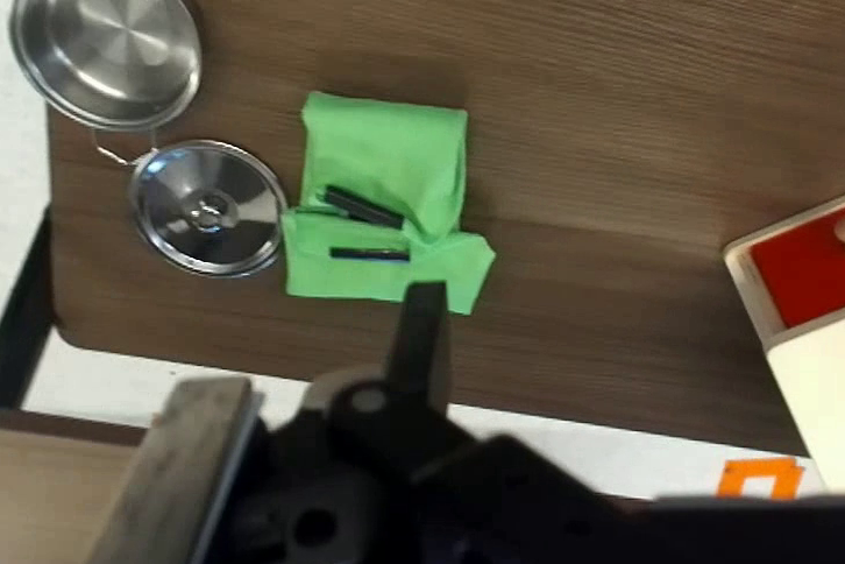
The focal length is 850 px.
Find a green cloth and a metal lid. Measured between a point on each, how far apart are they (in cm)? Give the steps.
Green cloth: at (385, 148), depth ~ 50.5 cm
Metal lid: at (205, 189), depth ~ 53.7 cm
Gap in the image plane ~ 12.1 cm
Depth gap = 53.7 - 50.5 = 3.2 cm
Distance = sqrt(gap in the image plane**2 + depth gap**2) = sqrt(12.1**2 + 3.2**2) = 12.5 cm
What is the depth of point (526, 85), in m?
0.505
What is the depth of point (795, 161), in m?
0.528
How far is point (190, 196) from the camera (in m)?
0.538
